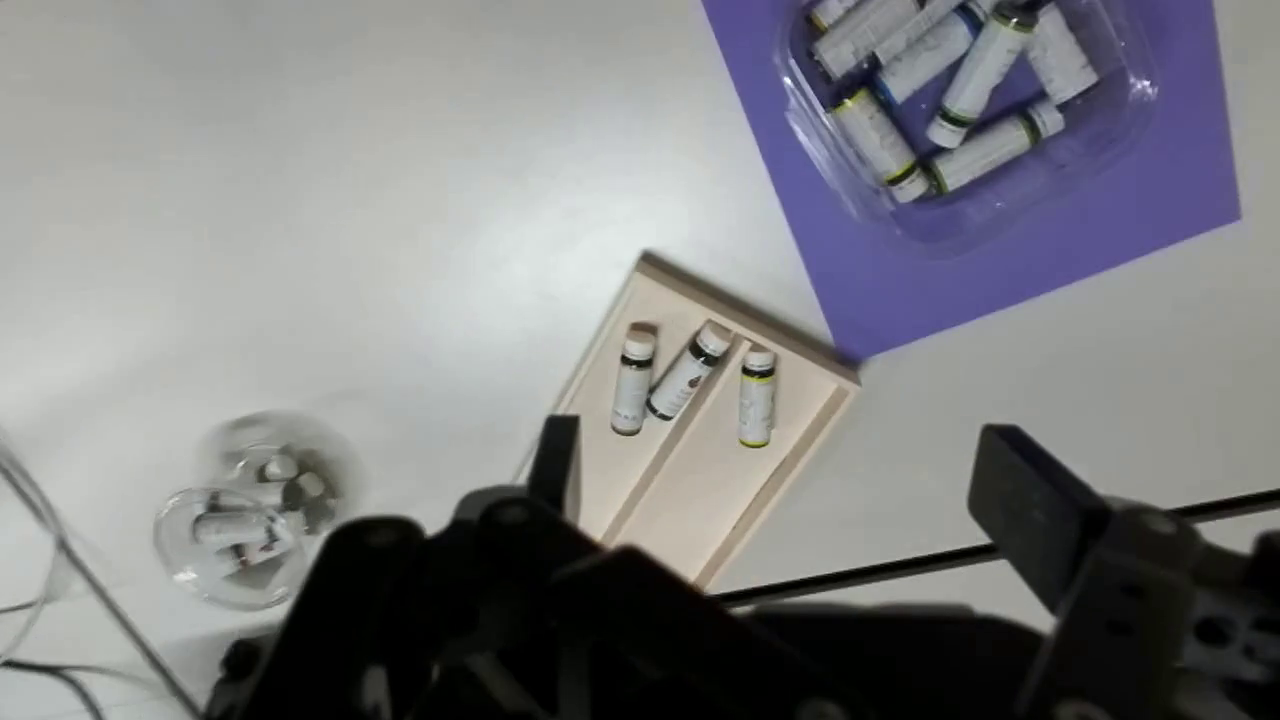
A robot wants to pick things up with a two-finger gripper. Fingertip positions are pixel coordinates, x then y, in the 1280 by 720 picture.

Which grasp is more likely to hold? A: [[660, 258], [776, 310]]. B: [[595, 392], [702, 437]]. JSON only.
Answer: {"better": "B", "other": "slips"}

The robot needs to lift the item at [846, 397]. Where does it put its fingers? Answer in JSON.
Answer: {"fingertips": [[653, 433], [703, 435]]}

